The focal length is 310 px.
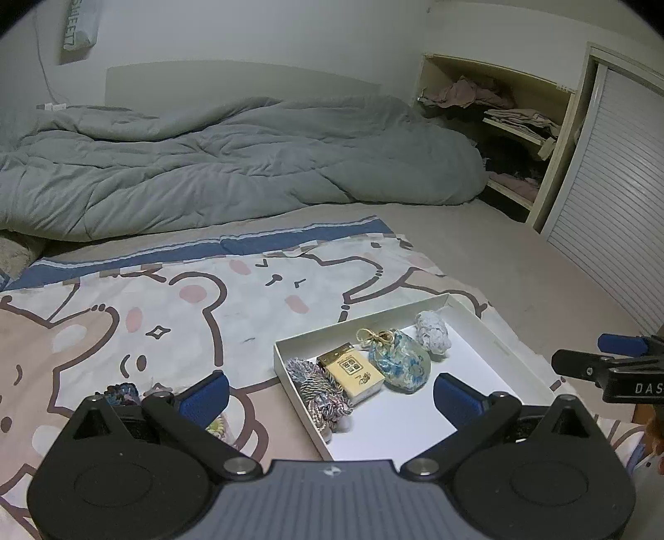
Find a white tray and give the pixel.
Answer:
(494,332)

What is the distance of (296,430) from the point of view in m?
0.329

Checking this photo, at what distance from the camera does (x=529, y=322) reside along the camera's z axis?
0.586m

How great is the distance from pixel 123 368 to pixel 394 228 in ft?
2.292

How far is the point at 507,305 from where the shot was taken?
623 millimetres

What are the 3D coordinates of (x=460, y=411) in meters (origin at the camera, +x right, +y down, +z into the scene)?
(0.051, 0.043, 0.110)

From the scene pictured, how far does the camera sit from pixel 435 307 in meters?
0.507

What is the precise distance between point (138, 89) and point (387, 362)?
117.0 cm

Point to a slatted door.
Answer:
(614, 200)

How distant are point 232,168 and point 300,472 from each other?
2.568 ft

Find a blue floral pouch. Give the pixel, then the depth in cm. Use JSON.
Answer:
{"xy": [401, 362], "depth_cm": 39.4}

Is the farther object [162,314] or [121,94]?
[121,94]

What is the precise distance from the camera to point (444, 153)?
103.7 cm

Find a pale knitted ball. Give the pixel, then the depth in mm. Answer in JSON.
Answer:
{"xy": [432, 332], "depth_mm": 431}

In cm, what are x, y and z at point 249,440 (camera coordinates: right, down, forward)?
(-9.0, 14.9, 30.6)

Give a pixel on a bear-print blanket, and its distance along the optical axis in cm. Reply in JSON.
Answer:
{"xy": [166, 299], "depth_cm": 43.7}

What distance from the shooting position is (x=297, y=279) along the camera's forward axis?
0.544 metres

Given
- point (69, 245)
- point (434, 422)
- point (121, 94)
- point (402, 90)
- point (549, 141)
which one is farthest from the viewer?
point (402, 90)

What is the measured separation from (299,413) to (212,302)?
233 mm

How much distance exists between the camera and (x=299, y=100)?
3.116 ft

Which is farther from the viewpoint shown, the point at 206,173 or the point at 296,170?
the point at 296,170

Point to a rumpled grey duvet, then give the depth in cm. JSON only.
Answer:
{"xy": [233, 166], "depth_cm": 70.1}

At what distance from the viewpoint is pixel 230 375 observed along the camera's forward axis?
0.368 m
